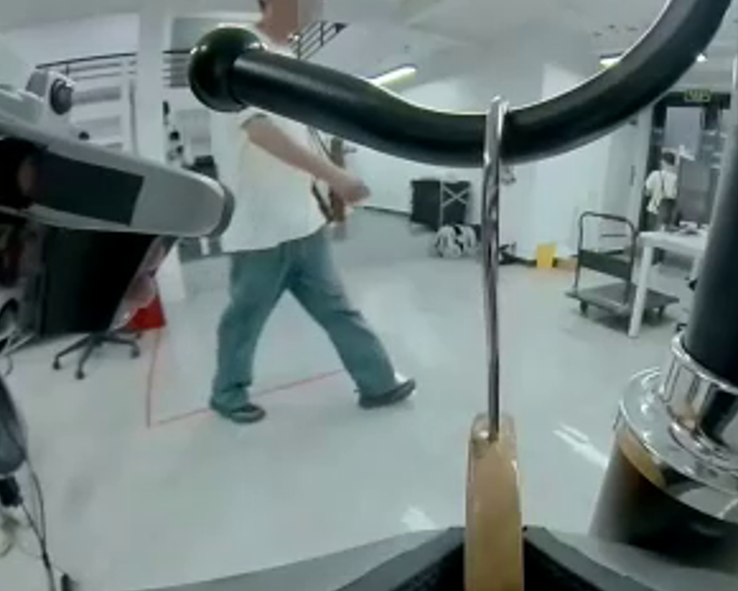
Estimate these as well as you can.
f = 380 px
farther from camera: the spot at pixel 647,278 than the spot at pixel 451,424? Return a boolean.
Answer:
true
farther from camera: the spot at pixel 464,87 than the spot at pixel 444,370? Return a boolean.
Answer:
true
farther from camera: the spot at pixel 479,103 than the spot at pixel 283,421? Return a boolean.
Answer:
true
